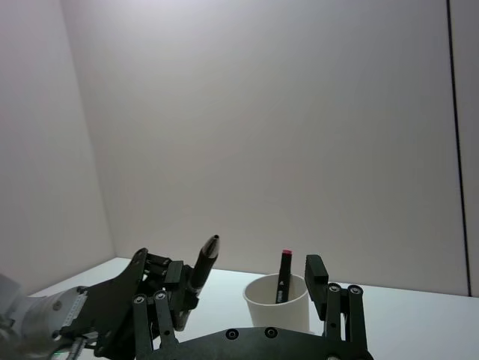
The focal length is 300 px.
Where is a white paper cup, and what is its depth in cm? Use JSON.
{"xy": [290, 315], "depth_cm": 34.8}
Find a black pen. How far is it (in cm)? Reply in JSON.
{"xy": [285, 270], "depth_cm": 41.4}
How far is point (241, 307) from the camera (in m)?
0.571
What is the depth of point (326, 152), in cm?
56.6
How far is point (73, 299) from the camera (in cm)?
27.7
